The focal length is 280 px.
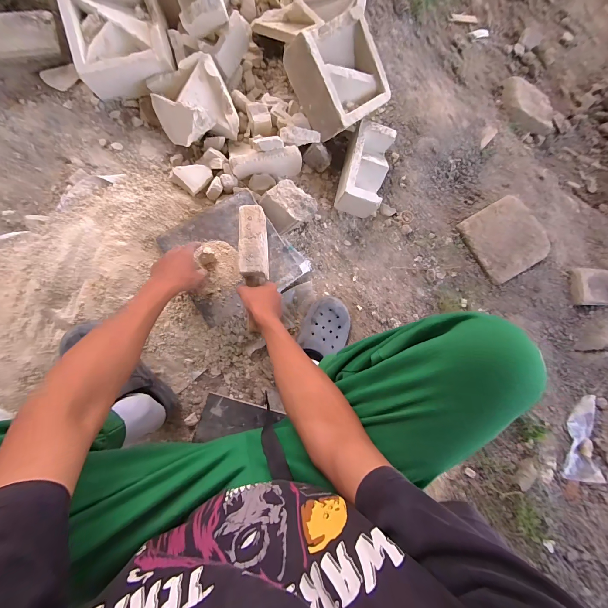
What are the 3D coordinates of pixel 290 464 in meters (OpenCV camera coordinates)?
(-0.018, 0.220, 0.381)

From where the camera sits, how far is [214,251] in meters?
0.631

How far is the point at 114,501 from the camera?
0.977ft

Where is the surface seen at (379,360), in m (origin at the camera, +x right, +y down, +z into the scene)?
(0.103, 0.076, 0.377)

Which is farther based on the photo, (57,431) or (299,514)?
(299,514)

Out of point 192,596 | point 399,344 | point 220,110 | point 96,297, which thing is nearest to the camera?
point 192,596

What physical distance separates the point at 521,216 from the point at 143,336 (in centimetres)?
92.6

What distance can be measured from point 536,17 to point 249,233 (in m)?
1.586

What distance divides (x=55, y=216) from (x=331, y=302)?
26.04 inches

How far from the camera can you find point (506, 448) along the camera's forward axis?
0.742 m

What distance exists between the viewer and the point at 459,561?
0.694ft

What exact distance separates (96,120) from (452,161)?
961mm

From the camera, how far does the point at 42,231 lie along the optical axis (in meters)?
0.628

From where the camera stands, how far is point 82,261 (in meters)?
0.585

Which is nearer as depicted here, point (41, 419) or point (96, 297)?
point (41, 419)

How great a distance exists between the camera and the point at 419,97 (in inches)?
31.63

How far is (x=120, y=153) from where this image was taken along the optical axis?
0.684m

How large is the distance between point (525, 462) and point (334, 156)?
0.971 m

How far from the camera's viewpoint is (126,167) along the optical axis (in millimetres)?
677

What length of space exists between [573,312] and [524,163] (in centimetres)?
47.8

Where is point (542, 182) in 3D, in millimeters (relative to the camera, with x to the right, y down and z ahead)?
(733, -372, 856)

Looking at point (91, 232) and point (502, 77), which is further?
point (502, 77)

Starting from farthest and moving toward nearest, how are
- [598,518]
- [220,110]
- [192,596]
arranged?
[598,518] → [220,110] → [192,596]
